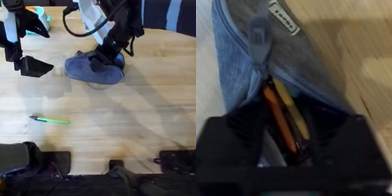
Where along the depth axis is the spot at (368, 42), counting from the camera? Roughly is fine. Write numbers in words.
twenty-two centimetres
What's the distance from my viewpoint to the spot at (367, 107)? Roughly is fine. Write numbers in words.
twenty-four centimetres
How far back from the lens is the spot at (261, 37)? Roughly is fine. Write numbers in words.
seventeen centimetres
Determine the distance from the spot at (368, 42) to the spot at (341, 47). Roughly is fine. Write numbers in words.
three centimetres
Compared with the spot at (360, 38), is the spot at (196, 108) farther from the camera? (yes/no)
yes
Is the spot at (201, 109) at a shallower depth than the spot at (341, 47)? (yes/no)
no
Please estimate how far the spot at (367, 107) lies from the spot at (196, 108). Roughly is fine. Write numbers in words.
twenty-two centimetres
